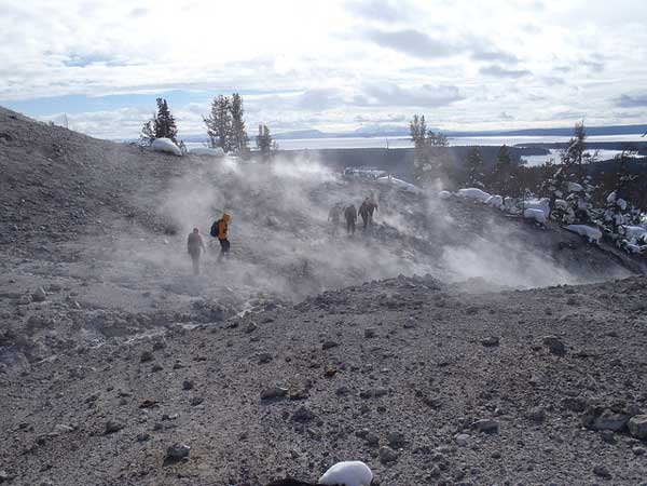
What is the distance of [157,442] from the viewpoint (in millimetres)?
5645

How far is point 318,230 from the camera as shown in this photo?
68.7 feet

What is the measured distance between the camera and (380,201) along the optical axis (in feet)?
88.1

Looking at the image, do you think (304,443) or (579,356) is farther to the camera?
(579,356)

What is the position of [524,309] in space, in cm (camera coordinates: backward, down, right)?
(-906, 106, 322)

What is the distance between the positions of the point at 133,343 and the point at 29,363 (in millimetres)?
1609

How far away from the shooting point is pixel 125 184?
2056cm

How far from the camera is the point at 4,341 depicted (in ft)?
30.5

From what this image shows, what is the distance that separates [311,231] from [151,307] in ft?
31.8

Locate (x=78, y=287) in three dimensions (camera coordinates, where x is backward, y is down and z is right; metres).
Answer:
(-11.82, 0.94, -5.13)

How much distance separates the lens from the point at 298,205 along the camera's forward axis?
2342 centimetres

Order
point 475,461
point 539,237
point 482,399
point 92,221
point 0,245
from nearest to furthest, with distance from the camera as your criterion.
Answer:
point 475,461 → point 482,399 → point 0,245 → point 92,221 → point 539,237

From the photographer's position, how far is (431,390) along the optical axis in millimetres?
6203

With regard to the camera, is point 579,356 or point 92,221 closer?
point 579,356

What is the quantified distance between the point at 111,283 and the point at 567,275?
19.7 m

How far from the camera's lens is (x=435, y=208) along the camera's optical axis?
28.1 m

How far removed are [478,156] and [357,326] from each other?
2075 inches

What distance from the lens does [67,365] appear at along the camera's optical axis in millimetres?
8844

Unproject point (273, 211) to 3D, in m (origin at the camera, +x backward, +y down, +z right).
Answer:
(-22.00, -1.24, -1.95)

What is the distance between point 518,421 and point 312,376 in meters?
2.54

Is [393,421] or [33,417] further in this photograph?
[33,417]

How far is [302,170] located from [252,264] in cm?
1499

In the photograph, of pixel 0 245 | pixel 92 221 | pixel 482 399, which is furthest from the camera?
pixel 92 221
